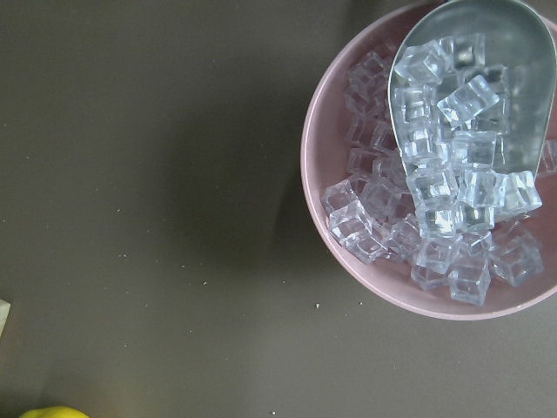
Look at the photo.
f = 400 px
point-to-point distance the surface at [282, 389]–the surface at [521, 160] (cm) ... 25.5
nearer to lens (the surface at [521, 160] / the surface at [252, 39]) ... surface at [521, 160]
sensor-to-surface at [286, 38] distance (cm) ... 34.5
the surface at [282, 389] depth from viewpoint (cm) ... 34.3
the surface at [336, 65] depth from viewpoint (cm) ... 24.8
the surface at [10, 151] distance from viewpoint (cm) ... 35.0
the surface at [499, 327] distance from lens (cm) ... 34.0
